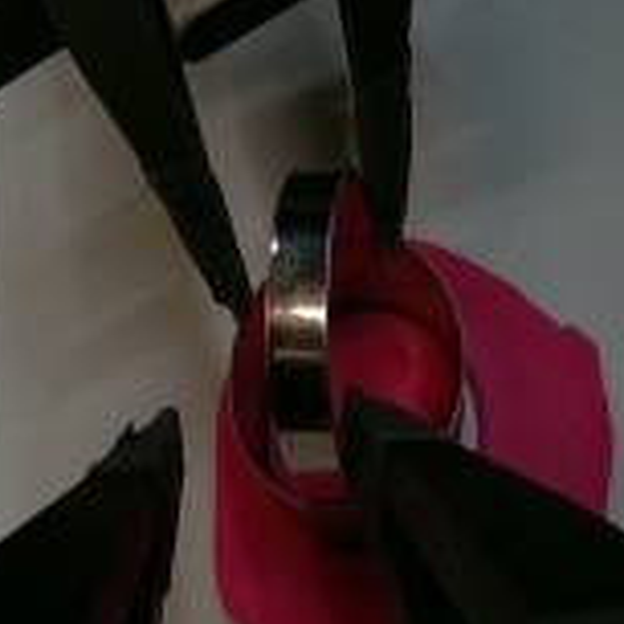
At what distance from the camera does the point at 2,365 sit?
232 mm

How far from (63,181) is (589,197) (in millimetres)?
193

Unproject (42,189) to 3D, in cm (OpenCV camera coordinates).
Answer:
(-11.2, -3.9, 25.8)

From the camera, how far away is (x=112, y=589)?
0.082 m

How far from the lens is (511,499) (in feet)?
0.330

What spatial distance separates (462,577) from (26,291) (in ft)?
0.670

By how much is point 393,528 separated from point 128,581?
0.053 metres

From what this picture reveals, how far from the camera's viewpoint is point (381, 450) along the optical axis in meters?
0.125

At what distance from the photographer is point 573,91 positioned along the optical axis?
219 mm

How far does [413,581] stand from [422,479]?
0.020 meters

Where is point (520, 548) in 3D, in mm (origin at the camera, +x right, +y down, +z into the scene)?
(28, 24, 87)

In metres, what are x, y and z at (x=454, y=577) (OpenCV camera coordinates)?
(0.021, 0.029, 0.094)

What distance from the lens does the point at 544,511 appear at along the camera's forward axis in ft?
0.316

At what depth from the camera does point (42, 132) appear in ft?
0.881

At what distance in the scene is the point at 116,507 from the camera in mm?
99

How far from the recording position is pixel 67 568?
8.2 centimetres
